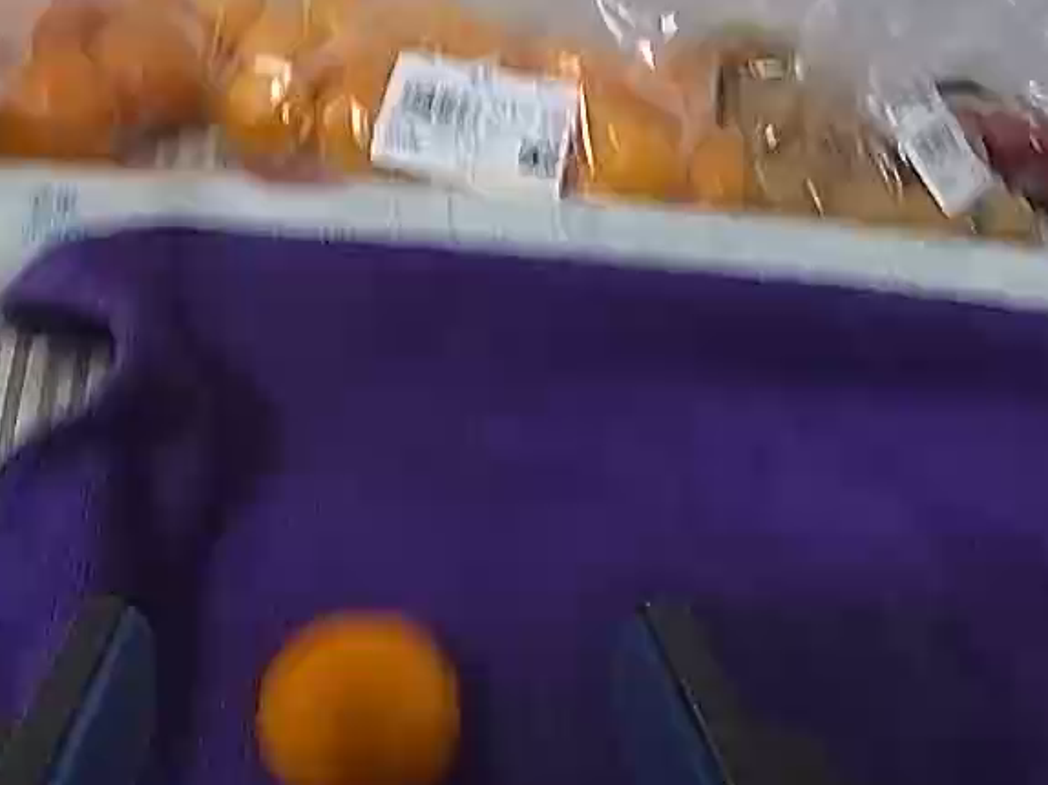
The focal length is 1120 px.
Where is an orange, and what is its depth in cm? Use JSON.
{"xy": [358, 700], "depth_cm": 17.8}
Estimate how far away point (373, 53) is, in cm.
33.8
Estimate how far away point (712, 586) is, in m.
0.235
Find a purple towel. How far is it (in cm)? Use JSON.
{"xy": [678, 460], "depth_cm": 26.2}
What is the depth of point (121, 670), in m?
0.104
